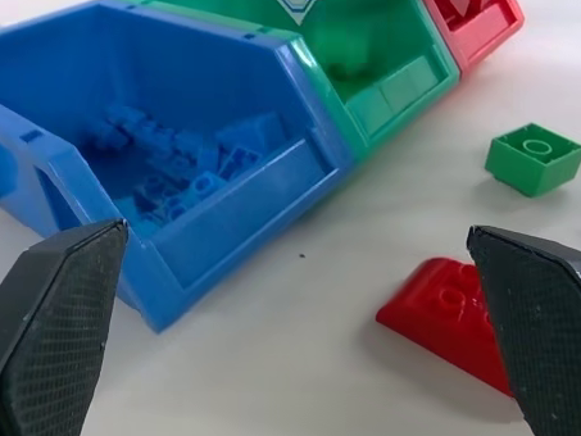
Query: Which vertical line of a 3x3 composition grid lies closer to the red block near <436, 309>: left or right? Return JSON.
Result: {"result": "right"}
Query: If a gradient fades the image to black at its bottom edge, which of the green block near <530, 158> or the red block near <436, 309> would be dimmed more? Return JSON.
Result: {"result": "the red block"}
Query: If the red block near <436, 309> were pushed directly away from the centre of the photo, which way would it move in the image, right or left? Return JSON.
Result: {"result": "right"}
